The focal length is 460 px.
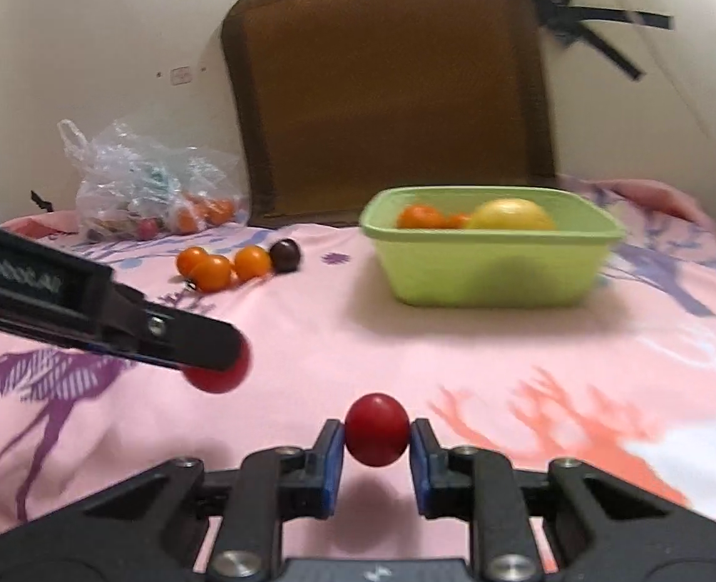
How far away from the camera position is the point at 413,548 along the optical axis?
0.137m

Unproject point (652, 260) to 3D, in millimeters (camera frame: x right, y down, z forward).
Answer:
(252, -30, 342)

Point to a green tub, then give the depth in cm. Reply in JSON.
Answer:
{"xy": [498, 281], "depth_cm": 27.1}

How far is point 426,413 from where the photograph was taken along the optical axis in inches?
7.80

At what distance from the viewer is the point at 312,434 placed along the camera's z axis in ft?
0.634

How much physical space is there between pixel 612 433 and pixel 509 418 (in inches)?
1.83

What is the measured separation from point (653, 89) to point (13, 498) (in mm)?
682

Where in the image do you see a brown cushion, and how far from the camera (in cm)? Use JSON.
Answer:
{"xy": [385, 87], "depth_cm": 50.8}

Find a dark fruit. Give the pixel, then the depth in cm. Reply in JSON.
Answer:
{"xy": [285, 255], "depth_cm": 37.0}

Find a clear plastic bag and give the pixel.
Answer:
(154, 182)

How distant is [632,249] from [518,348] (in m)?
0.217

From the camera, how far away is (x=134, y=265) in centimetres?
44.1

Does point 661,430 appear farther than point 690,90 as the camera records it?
No

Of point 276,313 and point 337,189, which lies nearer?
point 276,313

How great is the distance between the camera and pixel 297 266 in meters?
0.375

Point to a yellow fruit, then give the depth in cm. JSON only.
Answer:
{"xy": [513, 214], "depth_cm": 27.1}

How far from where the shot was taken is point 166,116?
596 mm

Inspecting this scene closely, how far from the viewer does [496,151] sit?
1.663 feet

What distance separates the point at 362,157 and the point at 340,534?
0.470 m

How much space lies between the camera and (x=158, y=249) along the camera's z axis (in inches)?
19.68

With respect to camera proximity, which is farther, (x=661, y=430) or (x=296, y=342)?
(x=296, y=342)

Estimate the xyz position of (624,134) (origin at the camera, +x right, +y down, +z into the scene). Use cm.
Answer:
(32.0, -19.6, 47.7)
